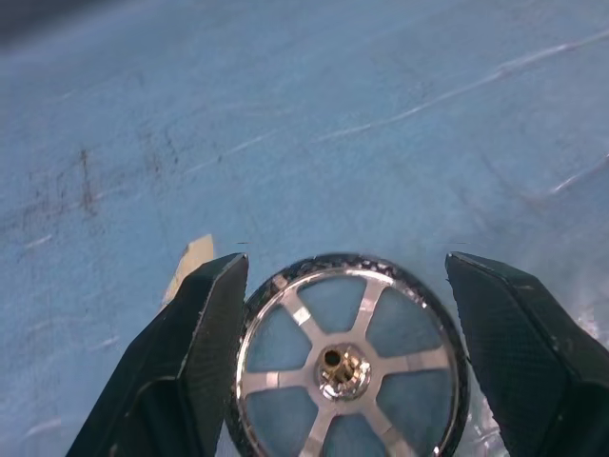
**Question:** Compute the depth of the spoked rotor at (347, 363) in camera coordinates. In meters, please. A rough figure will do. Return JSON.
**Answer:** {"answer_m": 0.14}

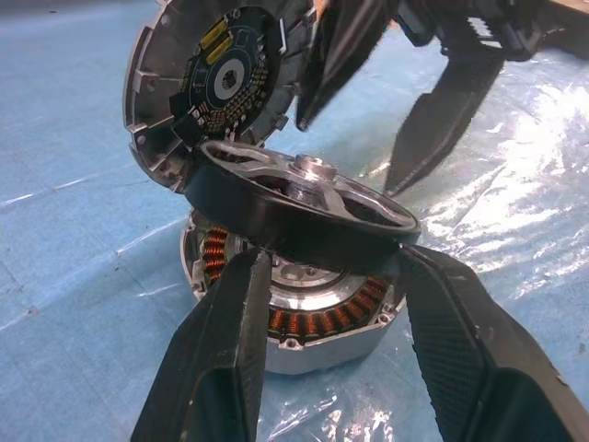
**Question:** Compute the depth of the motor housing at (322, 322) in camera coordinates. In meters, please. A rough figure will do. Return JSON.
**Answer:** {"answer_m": 0.14}

